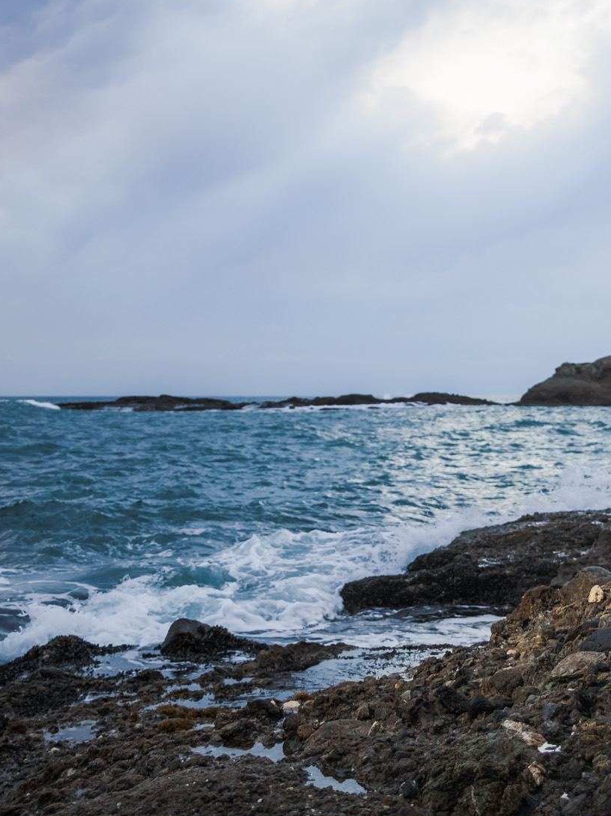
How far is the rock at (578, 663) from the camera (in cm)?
369.5
